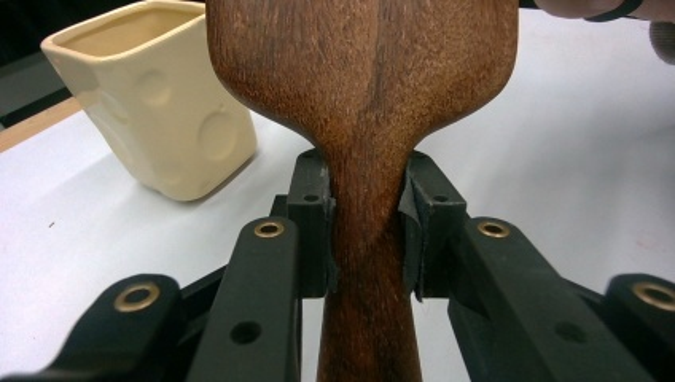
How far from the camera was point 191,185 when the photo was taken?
23.3 centimetres

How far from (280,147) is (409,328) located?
0.742 feet

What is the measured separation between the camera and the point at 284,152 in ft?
0.93

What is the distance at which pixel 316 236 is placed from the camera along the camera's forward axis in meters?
0.07

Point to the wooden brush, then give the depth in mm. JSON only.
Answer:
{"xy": [374, 86], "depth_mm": 79}

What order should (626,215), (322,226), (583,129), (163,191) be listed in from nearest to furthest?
(322,226)
(626,215)
(163,191)
(583,129)

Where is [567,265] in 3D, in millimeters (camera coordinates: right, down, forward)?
(126, 40, 187)

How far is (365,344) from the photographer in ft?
0.26

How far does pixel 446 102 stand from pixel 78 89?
218mm

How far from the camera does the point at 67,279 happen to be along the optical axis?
0.704 ft

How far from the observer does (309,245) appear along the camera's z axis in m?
0.07

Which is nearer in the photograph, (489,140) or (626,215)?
(626,215)

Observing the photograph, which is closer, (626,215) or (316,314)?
(316,314)

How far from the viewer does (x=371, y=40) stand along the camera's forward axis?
0.08m

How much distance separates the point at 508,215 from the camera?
214 mm

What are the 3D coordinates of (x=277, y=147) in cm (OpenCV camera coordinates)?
(-5.0, -3.7, 28.8)

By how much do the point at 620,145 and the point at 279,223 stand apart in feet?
0.92
